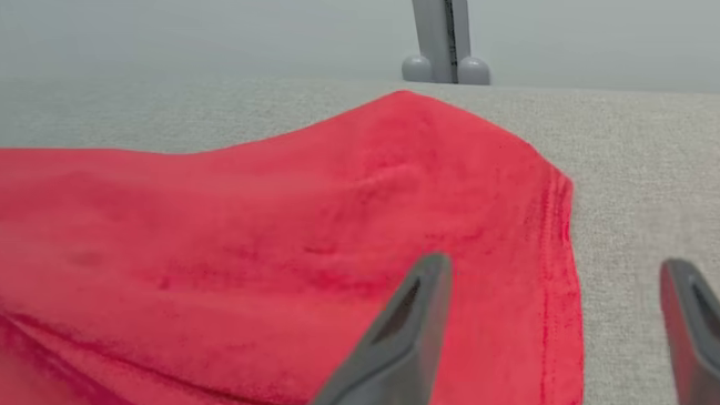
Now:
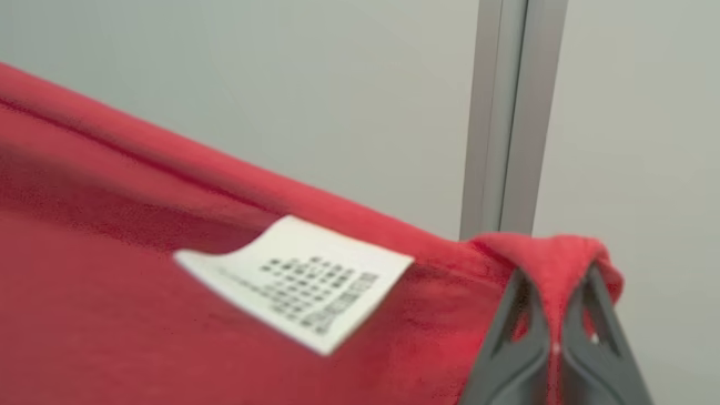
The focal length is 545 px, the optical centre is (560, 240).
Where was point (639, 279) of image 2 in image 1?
out of view
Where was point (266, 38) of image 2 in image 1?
out of view
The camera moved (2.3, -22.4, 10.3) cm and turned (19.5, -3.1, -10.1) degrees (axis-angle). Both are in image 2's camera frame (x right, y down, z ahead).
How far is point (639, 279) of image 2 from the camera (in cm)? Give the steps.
Match in image 1: out of view, so can't triangulate
Estimated depth ≈ 50.2 cm
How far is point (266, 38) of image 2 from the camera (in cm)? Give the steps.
Match in image 1: out of view, so can't triangulate
Estimated depth ≈ 47.9 cm
